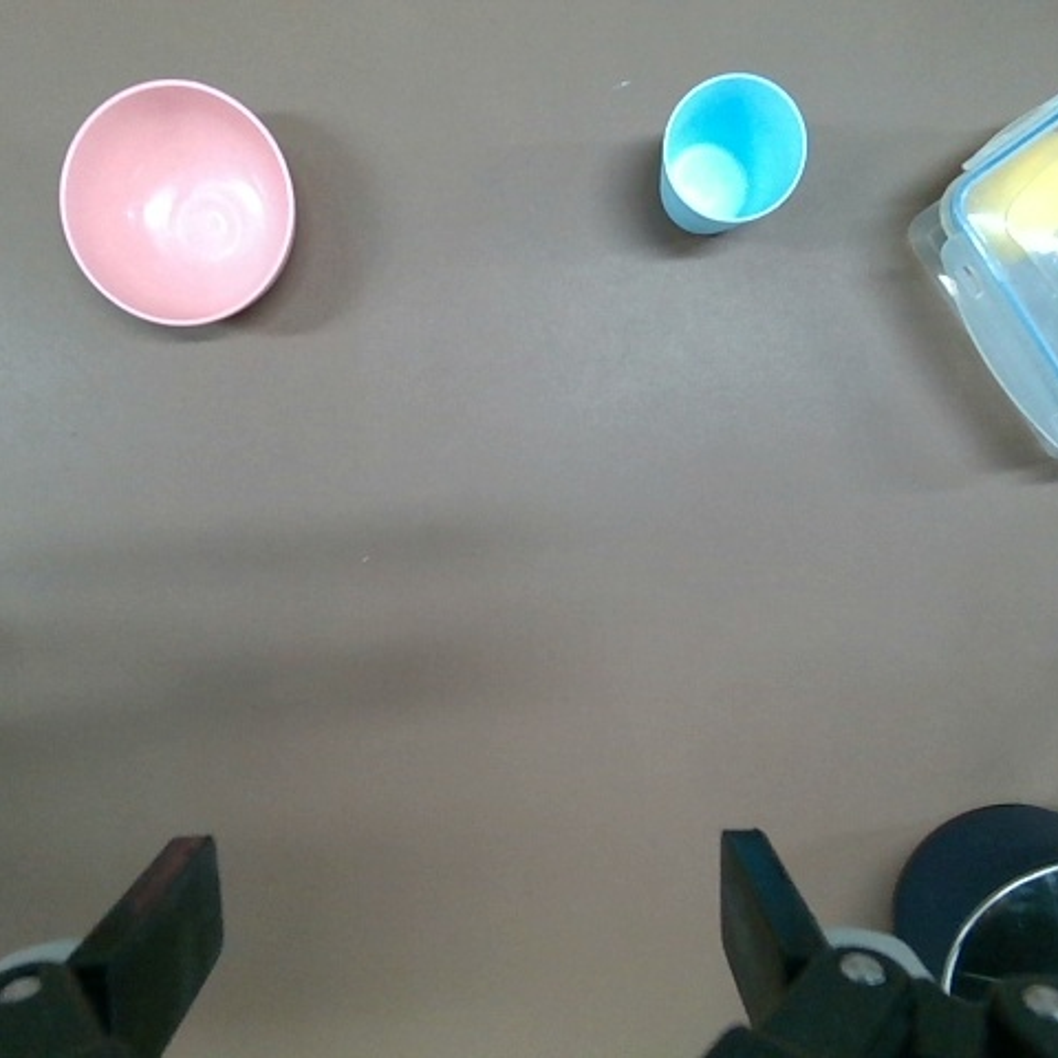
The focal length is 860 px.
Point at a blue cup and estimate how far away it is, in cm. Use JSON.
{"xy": [737, 137], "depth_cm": 50.1}
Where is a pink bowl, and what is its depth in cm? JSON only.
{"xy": [175, 181], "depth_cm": 51.8}
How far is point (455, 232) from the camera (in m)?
0.54
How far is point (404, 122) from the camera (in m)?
0.53
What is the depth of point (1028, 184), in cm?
48.5
